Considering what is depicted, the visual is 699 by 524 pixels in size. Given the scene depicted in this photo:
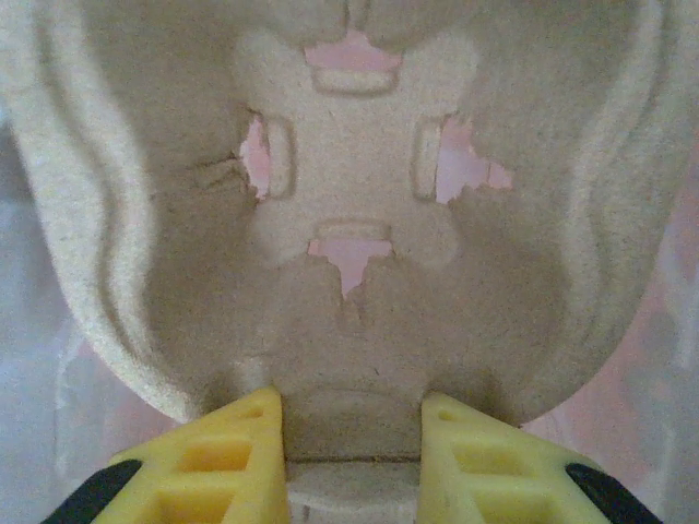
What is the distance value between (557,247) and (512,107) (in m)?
0.030

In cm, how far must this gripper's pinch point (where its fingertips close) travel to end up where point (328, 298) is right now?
2.7

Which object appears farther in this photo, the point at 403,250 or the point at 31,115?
the point at 403,250

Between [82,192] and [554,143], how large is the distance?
3.20 inches

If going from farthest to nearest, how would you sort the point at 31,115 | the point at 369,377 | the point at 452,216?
the point at 452,216
the point at 369,377
the point at 31,115

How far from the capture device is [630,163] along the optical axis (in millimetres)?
70

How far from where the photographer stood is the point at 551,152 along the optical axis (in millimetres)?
77

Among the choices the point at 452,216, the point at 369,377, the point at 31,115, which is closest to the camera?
the point at 31,115

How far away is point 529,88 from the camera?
0.267ft

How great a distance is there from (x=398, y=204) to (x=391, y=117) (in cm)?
2.2

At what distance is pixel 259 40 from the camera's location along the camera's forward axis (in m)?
0.089

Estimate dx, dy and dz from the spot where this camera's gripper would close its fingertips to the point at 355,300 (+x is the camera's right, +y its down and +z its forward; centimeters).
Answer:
(0.1, -2.5, 0.7)

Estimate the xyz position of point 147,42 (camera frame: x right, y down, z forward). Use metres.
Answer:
(-0.034, -0.038, 0.073)

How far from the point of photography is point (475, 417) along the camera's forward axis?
0.258ft

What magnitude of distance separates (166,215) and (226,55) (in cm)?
3.7

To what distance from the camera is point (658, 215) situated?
7.2 cm

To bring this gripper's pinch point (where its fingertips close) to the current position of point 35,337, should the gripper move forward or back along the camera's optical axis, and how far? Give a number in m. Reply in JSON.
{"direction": "forward", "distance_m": 0.177}

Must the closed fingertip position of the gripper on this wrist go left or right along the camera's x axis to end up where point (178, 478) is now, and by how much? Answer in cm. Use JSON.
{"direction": "left", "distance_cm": 2.5}

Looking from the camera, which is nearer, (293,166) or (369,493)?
(369,493)

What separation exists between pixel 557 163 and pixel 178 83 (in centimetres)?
7.0

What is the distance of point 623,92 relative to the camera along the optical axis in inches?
2.64

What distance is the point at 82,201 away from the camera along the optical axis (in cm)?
7.0

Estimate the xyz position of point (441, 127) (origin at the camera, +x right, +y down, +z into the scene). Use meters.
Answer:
(0.024, -0.034, 0.107)

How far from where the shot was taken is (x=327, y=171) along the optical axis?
10.8 cm

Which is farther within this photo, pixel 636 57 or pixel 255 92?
pixel 255 92

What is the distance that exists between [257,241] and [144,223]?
3.4cm

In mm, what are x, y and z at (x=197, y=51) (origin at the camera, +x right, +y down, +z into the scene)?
(-29, -40, 82)
